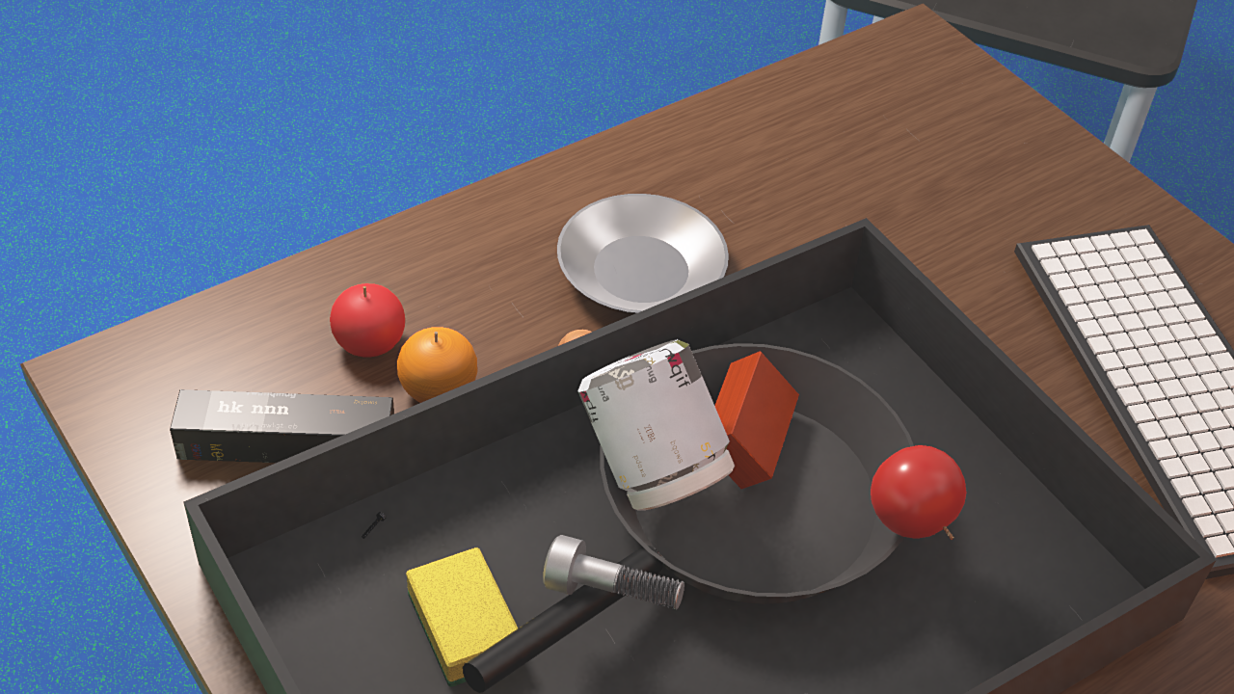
<question>How far are the box seen at (265, 423) and the sponge seen at (459, 609) from each other?</question>
<answer>0.22 metres.</answer>
<question>Estimate the true distance between the block seen at (755, 417) and the bolt seen at (604, 574).</question>
<answer>0.20 metres.</answer>
<question>what is distance of pixel (429, 192) to the camera</question>
<answer>2.35 metres.</answer>
